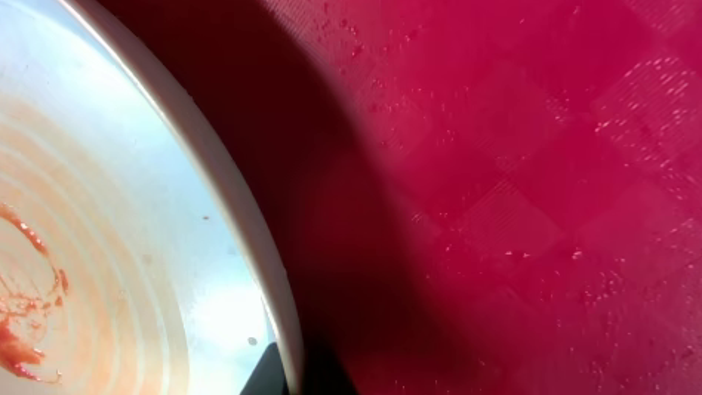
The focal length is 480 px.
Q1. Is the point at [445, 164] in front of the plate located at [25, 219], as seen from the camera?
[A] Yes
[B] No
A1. A

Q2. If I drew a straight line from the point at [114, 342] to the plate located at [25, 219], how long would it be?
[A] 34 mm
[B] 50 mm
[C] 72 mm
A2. A

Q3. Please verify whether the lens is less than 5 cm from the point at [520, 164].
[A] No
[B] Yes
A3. A

